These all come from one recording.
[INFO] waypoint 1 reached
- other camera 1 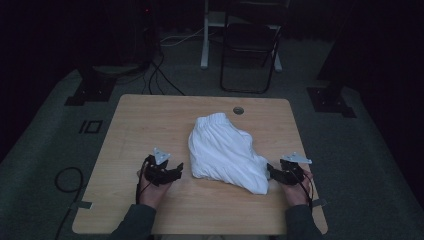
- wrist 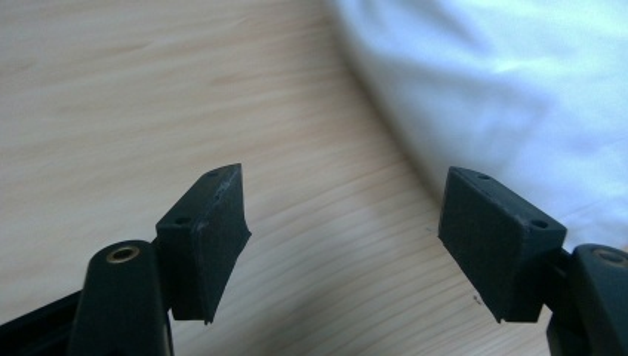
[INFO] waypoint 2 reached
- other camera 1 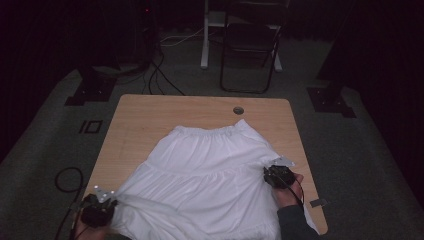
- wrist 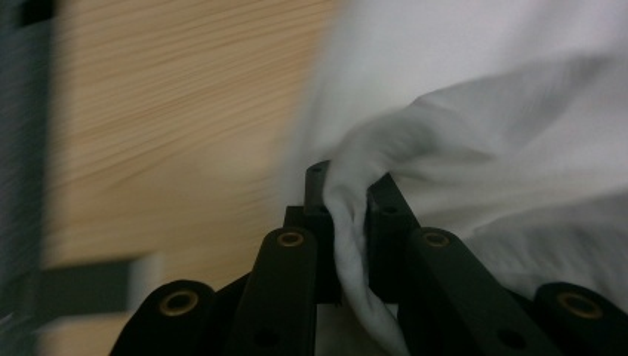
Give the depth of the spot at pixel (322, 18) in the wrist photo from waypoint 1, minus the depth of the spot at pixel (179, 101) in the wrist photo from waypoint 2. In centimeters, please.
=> 11.0 centimeters
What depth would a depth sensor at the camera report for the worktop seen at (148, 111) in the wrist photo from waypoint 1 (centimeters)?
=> ~19.4 centimeters
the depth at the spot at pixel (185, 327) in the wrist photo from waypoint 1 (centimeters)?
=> ~13.4 centimeters
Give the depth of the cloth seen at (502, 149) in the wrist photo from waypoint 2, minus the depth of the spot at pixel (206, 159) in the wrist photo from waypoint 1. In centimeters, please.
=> -6.5 centimeters
